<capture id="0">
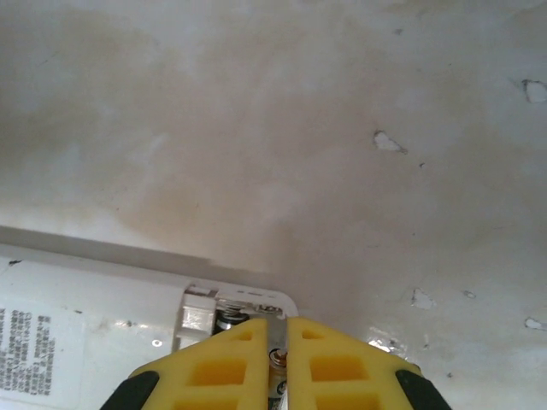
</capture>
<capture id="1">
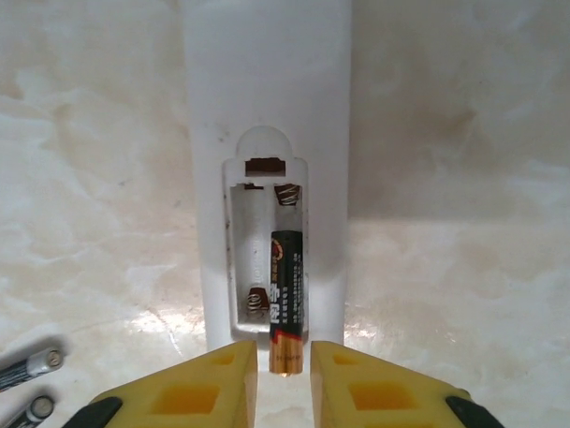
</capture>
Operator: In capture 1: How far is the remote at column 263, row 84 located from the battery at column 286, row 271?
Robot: They're about 55 millimeters apart.
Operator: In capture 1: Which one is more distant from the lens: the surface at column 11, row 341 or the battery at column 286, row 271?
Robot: The more distant is the surface at column 11, row 341.
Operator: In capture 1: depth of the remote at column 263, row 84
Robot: The depth is 102 millimeters.
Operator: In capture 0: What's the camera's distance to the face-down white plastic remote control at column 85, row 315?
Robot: Its depth is about 100 millimeters.
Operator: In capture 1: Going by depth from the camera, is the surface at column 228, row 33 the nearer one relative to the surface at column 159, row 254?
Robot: yes
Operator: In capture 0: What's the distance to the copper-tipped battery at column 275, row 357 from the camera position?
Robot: Looks like 100 millimeters.
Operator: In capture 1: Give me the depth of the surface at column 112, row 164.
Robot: 132 millimeters, roughly.
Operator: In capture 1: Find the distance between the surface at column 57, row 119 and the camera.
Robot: Its depth is about 130 millimeters.
